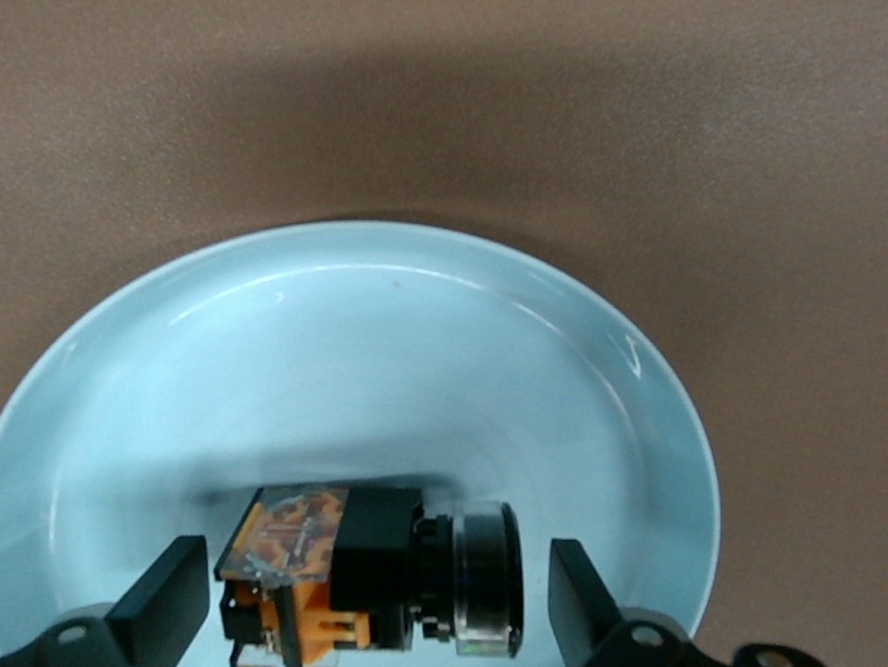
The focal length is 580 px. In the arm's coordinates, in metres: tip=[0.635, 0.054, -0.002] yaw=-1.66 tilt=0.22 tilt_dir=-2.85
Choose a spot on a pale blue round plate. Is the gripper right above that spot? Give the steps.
Pale blue round plate: pixel (380, 329)
Spot straight below the gripper: (377, 562)
Offset right in the picture ≈ 0.004 m
Offset up in the picture ≈ 0.072 m
Picture right, in the arm's axes = (cos(yaw), sin(yaw)) = (cos(-1.66), sin(-1.66)) = (-0.089, -0.996)
Picture up, in the arm's axes = (-sin(yaw), cos(yaw)) = (0.996, -0.089)
Move = offset right · picture right + offset up · picture up = 0.004 · (-0.089, -0.996) + 0.072 · (0.996, -0.089) = (0.071, -0.010) m
New position = tip + move = (0.635, 0.054) + (0.071, -0.010) = (0.706, 0.044) m
Length of the move = √(0.071² + (-0.010)²) = 0.072 m
Lined up (within 0.02 m)? 0.072 ≥ 0.02, so no
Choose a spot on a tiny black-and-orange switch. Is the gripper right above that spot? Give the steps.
Tiny black-and-orange switch: pixel (365, 585)
Spot straight below the gripper: (377, 562)
Offset right in the picture ≈ -0.002 m
Offset up in the picture ≈ 0.022 m (measured in the arm's xy plane; from this camera angle, the point appears below the landing spot)
Picture right, in the arm's axes = (cos(yaw), sin(yaw)) = (cos(-1.66), sin(-1.66)) = (-0.089, -0.996)
Picture up, in the arm's axes = (-sin(yaw), cos(yaw)) = (0.996, -0.089)
Move = offset right · picture right + offset up · picture up = -0.002 · (-0.089, -0.996) + 0.022 · (0.996, -0.089) = (0.022, 0.000) m
New position = tip + move = (0.635, 0.054) + (0.022, 0.000) = (0.657, 0.054) m
Length of the move = √(0.022² + 0.000²) = 0.022 m
Lined up (within 0.02 m)? 0.022 ≥ 0.02, so no
